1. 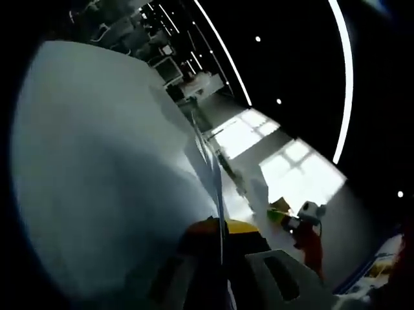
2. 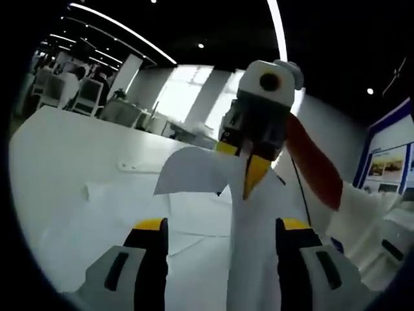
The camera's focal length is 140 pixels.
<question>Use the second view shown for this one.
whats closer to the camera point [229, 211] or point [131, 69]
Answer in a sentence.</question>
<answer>I'd say point [229, 211].</answer>
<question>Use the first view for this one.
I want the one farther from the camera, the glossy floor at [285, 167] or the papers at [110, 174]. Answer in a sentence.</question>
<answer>I think the glossy floor.</answer>
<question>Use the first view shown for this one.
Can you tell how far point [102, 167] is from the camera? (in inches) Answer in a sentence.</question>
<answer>It's roughly 3.4 in from the lens.</answer>
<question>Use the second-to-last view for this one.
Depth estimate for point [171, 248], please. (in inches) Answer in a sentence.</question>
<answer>It's 4.1 in away.</answer>
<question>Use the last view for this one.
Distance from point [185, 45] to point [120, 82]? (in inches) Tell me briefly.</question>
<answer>approx 116.0 in</answer>
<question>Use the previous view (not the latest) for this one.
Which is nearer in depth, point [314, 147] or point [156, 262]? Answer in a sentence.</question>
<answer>Point [156, 262] sits closer.</answer>
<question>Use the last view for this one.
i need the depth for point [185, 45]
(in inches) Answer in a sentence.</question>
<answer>It's 113.9 in away.</answer>
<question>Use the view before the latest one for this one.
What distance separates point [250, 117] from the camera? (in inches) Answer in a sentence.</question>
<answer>Its depth is about 178.1 in.</answer>
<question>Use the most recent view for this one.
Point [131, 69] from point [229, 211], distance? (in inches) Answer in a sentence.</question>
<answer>My estimate is 235.4 in.</answer>
